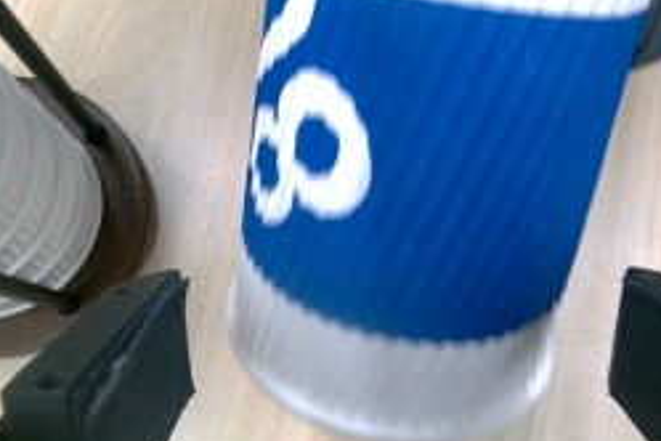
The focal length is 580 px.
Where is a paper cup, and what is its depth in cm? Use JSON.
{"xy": [449, 54], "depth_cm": 7.9}
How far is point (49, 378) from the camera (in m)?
0.068
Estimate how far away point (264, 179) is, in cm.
9.7
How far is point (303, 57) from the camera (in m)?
0.085
